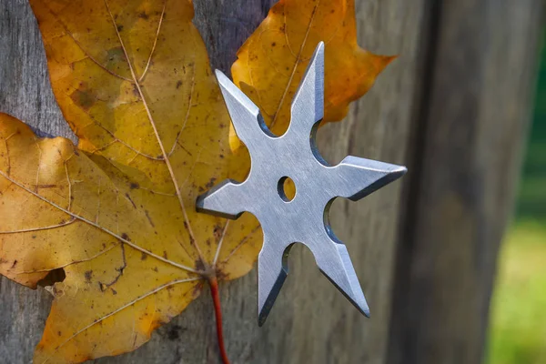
**Question:** Any idea how far the metal throwing star at 306,181 is from pixel 26,25, in centimeters?
**Answer:** 10.5 centimetres.

**Question:** From this vantage point, how far off is the metal throwing star at 306,181, in centimeters?
**Answer:** 28.9 centimetres.

**Question:** What is the distance between the camera and pixel 26,25, in centimeters?
**Answer:** 30.7 centimetres.

**Question:** distance from camera to pixel 155,83, in centimeters?
**Answer:** 30.4 centimetres.

**Question:** i need the depth for pixel 55,23
[centimeters]
**Answer:** 28.7 centimetres.

